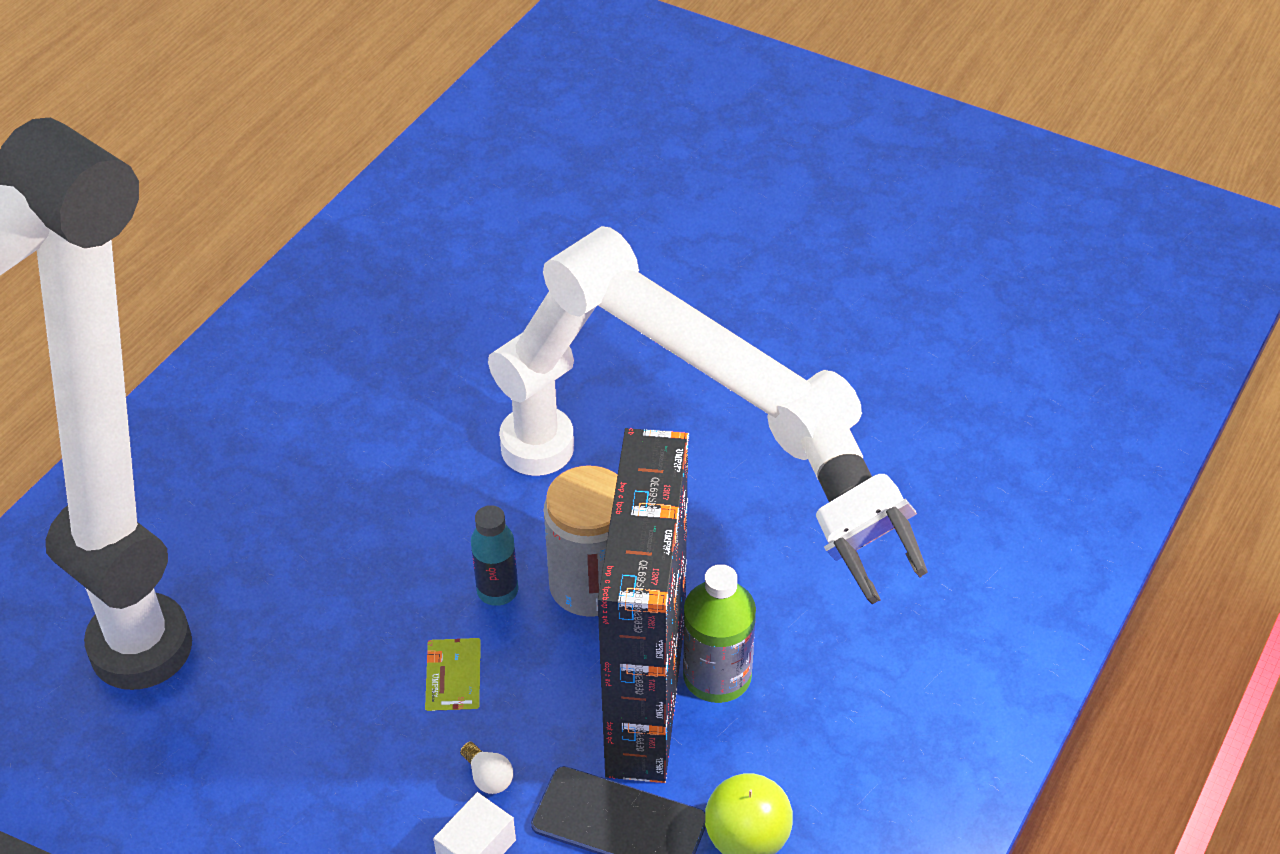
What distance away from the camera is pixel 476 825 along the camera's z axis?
171.4 centimetres

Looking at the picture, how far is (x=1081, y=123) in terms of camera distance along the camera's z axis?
141.33 inches

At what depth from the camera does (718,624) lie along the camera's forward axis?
1767 millimetres

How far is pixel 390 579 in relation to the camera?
1960 millimetres

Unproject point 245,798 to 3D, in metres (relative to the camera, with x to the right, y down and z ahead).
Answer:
(-0.378, 0.356, 1.784)

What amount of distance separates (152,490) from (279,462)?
5.52 inches

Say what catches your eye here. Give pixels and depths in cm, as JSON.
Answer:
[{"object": "card", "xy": [453, 674], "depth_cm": 187.7}]

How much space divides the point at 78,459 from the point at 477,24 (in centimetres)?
232.3

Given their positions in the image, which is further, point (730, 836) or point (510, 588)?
point (510, 588)

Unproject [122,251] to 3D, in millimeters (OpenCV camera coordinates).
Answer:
(-937, -318, 3369)

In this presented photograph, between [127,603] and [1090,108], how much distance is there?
2.427 metres

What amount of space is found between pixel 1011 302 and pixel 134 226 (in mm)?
1825

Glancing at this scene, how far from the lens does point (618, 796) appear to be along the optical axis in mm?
1773

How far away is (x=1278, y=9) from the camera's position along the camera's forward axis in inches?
150.88

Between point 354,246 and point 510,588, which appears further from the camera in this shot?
point 354,246

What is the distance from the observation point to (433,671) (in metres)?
1.880

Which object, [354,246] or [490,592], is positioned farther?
[354,246]

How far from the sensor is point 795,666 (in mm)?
1881
